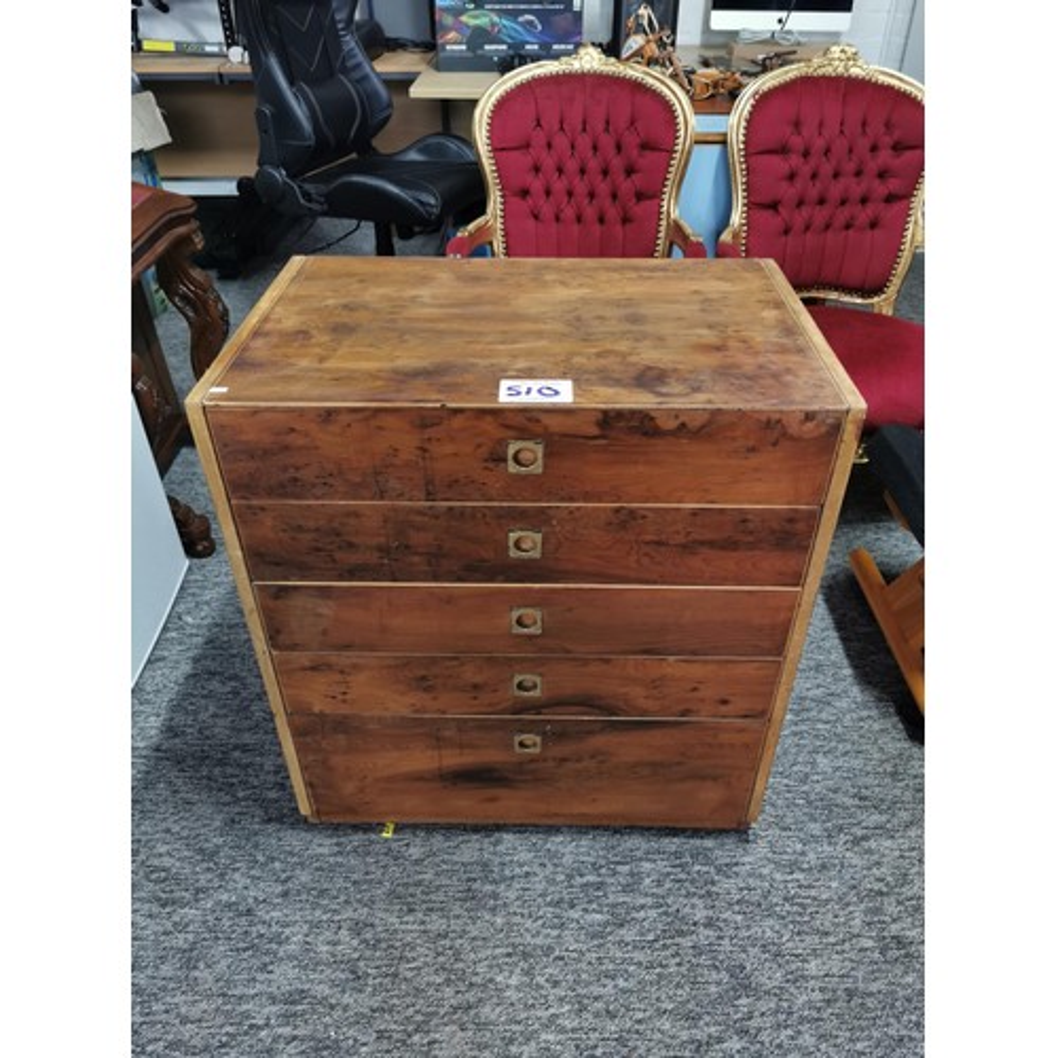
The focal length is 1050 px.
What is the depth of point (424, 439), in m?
1.281
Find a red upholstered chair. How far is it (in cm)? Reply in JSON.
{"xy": [836, 210], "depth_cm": 235.3}
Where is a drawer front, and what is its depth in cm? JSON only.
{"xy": [532, 458], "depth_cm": 129.4}
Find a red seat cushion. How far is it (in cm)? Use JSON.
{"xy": [879, 360], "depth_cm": 214.4}
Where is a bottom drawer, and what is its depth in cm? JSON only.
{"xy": [530, 771], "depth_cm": 164.5}
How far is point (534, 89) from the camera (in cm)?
228.1
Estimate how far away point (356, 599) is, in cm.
143.4
